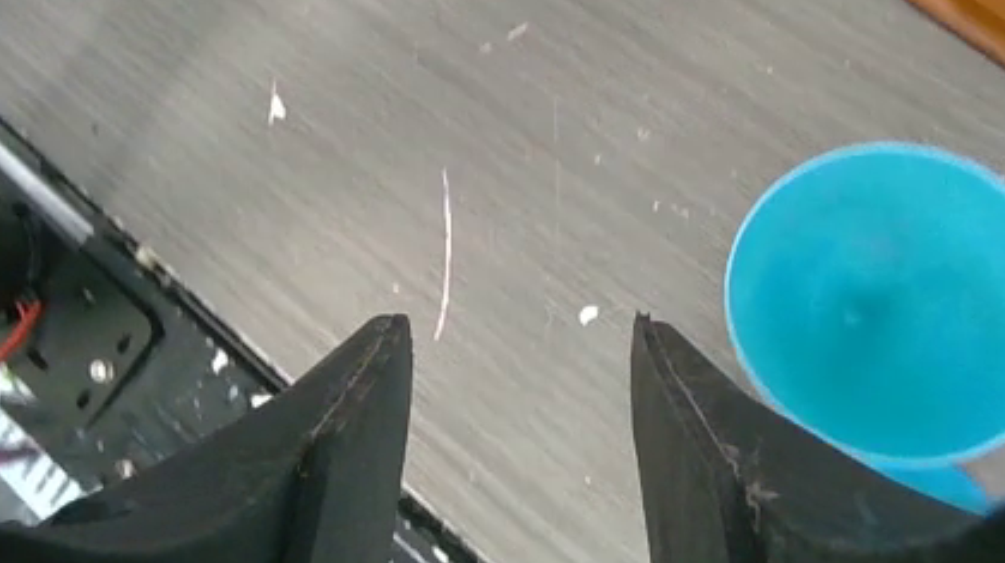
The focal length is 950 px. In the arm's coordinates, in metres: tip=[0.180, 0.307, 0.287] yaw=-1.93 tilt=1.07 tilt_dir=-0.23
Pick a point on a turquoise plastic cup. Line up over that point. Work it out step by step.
Turquoise plastic cup: at (900, 298)
Where the gripper would land: (675, 377)
Gap right in the image ≈ 0.086 m
Gap up in the image ≈ 0.025 m
Image right, in the arm's axes = (cos(yaw), sin(yaw)) = (cos(-1.93), sin(-1.93)) = (-0.352, -0.936)
Image up, in the arm's axes = (-sin(yaw), cos(yaw)) = (0.936, -0.352)
Move = gap right × image right + gap up × image up = 0.086 × (-0.352, -0.936) + 0.025 × (0.936, -0.352) = (-0.007, -0.089) m
New position = tip + move = (0.180, 0.307) + (-0.007, -0.089) = (0.173, 0.218) m
Distance to move = √((-0.007)² + (-0.089)²) = 0.089 m
Lined up before moving (within 0.02 m)? 0.089 ≥ 0.02, so no
